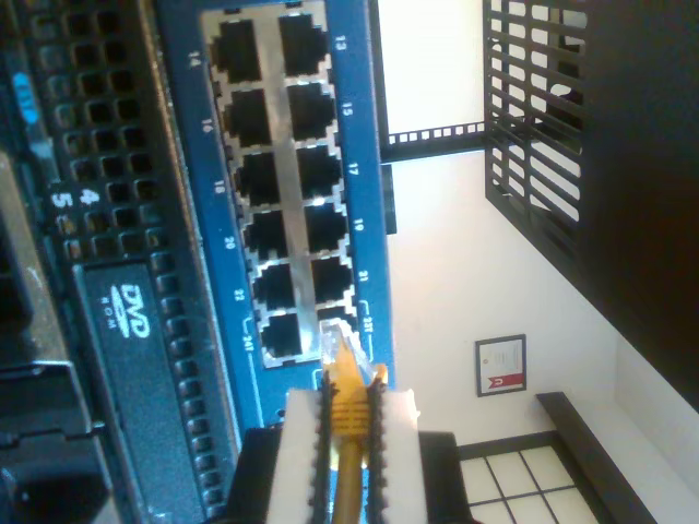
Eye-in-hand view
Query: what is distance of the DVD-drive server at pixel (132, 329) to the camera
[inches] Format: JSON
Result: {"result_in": 5.9}
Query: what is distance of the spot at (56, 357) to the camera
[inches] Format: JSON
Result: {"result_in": 5.8}
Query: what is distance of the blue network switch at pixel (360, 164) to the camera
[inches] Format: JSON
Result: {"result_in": 6.1}
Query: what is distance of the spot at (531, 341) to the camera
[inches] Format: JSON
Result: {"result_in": 158.4}
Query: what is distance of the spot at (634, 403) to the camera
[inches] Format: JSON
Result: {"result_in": 157.3}
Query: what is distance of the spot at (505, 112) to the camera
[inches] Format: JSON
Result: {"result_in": 21.2}
